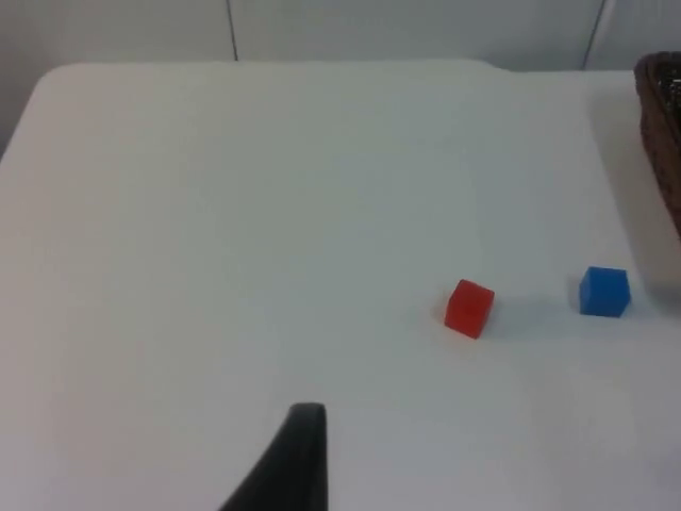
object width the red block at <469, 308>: 3.0 cm.
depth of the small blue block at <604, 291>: 50.2 cm.
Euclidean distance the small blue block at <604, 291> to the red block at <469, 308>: 10.6 cm.
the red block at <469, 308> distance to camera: 49.0 cm.
